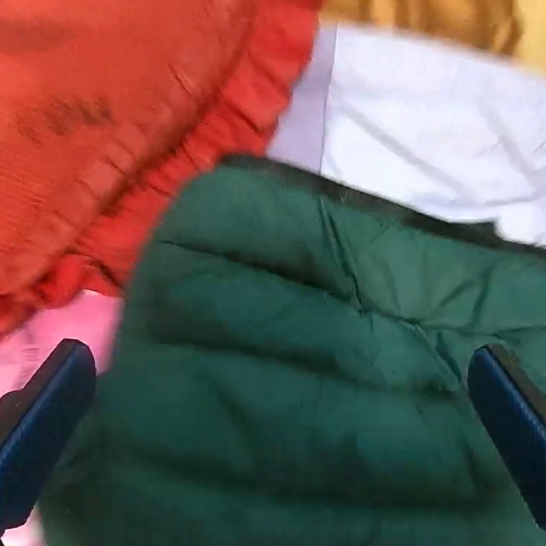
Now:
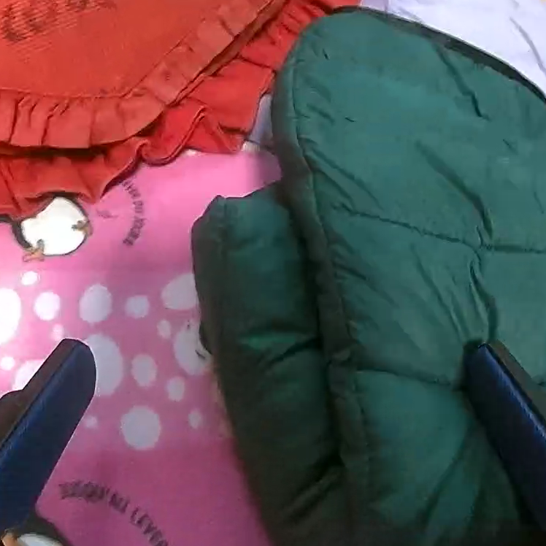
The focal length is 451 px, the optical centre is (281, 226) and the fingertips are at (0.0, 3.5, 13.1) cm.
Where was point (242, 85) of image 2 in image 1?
[134, 226]
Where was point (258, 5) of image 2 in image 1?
[152, 133]
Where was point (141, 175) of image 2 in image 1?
[38, 319]
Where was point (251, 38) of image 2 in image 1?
[159, 161]
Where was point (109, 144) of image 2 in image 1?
[2, 294]
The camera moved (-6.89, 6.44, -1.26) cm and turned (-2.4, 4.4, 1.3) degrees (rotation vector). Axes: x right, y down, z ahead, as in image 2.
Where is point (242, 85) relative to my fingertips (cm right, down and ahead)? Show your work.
In image 1: (134, 226)
Lens distortion: small
Corrected for the turn = (134, 226) rotated by (2.4, -4.4, -1.3) degrees = (94, 211)
Shift in x = 94 - 242 = -148 px
Pixels from centre = 94 - 281 = -187 px
Depth = (focal length * move right - pixels from centre * move ahead) / shift = (451 * (-6.89) - (-187) * (-1.26)) / (-148) = (-3107.39 - 235.62) / (-148) = -3343.01 / (-148) = 22.6 cm
Right of the camera: about -2.0 cm
Down from the camera: about -7.3 cm
From the fingertips = (right, down, depth) - fingertips = (-2.0, -7.3, 22.6) - (0.0, 3.5, 13.1) = (-2.0, -10.8, 9.5) cm
Would closing now pinch that exact spot? no
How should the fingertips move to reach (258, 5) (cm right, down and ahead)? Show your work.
In image 1: (152, 133)
Lens distortion: large, but it has little effect on this depth
Corrected for the turn = (152, 133) rotated by (2.4, -4.4, -1.3) degrees = (110, 114)
Shift in x = 110 - 258 = -148 px
Pixels from centre = 110 - 281 = -171 px
Depth = (focal length * move right - pixels from centre * move ahead) / shift = (451 * (-6.89) - (-171) * (-1.26)) / (-148) = (-3107.39 - 215.46) / (-148) = -3322.85 / (-148) = 22.5 cm
Right of the camera: about -1.3 cm
Down from the camera: about -12.1 cm
From the fingertips = (right, down, depth) - fingertips = (-1.3, -12.1, 22.5) - (0.0, 3.5, 13.1) = (-1.3, -15.6, 9.4) cm
Would closing now pinch that exact spot? no
